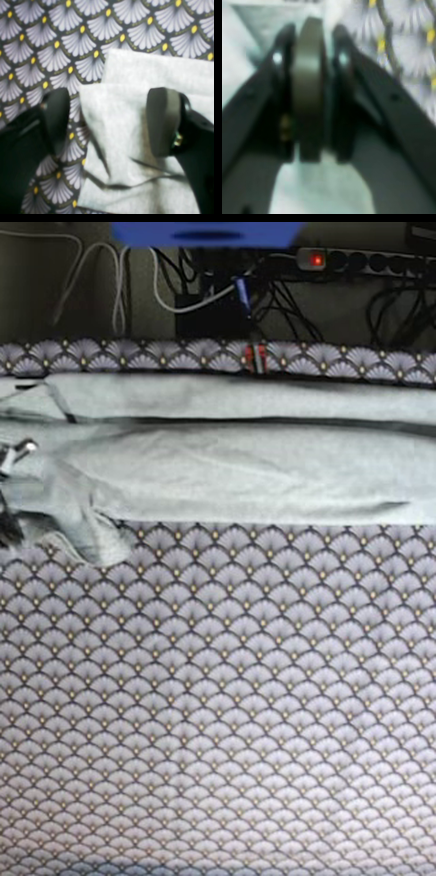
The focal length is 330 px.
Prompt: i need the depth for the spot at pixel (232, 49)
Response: Its depth is about 6.4in.

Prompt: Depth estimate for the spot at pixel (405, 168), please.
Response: 2.6in.

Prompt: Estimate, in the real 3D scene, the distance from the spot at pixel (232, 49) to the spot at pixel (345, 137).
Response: It comes to 3.5in.

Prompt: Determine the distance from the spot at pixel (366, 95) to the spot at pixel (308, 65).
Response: I get 0.7in.

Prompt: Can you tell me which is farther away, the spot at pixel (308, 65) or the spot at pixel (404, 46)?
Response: The spot at pixel (404, 46) sits farther back.

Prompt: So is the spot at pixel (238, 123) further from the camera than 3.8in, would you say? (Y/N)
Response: N

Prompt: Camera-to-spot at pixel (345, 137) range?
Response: Somewhere near 4.0in.

